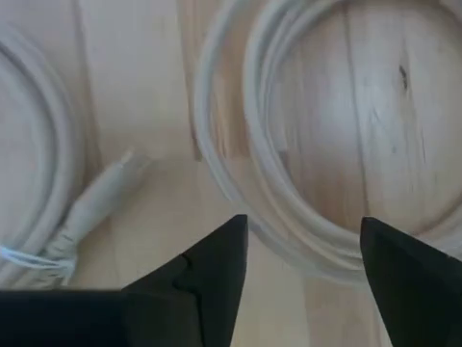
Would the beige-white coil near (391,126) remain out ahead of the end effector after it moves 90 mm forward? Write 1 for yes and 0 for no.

0

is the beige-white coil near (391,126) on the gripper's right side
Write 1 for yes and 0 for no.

1

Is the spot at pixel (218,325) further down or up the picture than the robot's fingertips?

down

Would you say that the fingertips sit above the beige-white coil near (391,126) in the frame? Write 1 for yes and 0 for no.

0

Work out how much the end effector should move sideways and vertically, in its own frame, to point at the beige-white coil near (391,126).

right 44 mm, then up 25 mm

